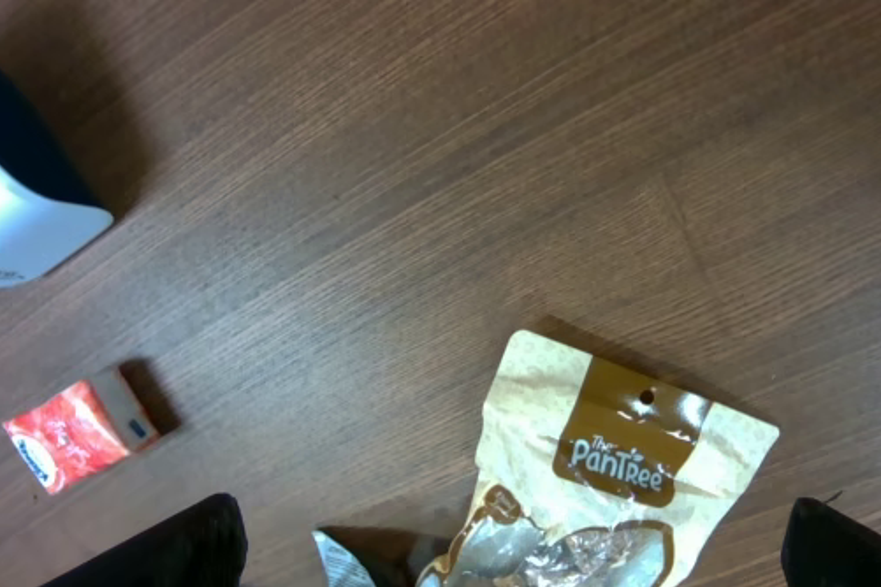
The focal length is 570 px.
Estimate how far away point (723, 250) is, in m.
0.29
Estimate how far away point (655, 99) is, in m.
0.28
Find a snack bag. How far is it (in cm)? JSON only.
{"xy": [618, 459], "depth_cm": 29.4}
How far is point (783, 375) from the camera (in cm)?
30.2
